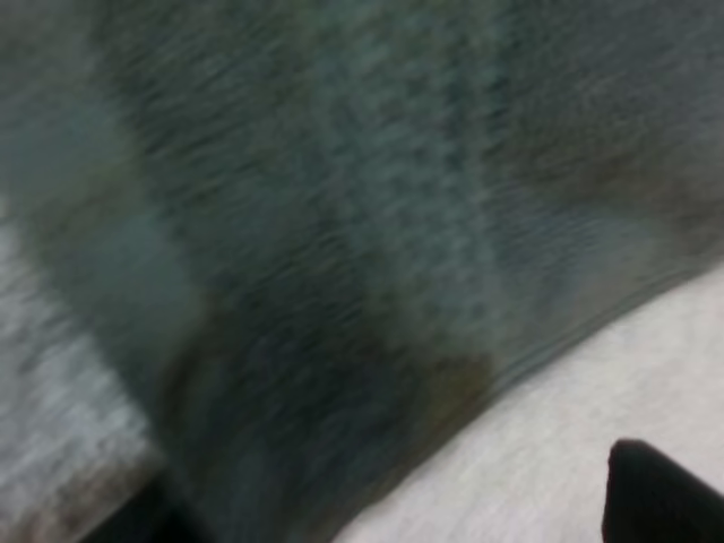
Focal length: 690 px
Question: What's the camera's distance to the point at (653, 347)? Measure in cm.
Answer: 19.3 centimeters

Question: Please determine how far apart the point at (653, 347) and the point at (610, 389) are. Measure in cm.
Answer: 1.9 centimeters

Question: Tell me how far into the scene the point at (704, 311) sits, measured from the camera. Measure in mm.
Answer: 203 millimeters

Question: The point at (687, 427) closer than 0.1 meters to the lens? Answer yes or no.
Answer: no

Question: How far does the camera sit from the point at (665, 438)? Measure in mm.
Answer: 213 millimeters

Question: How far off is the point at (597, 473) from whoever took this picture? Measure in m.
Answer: 0.195 meters

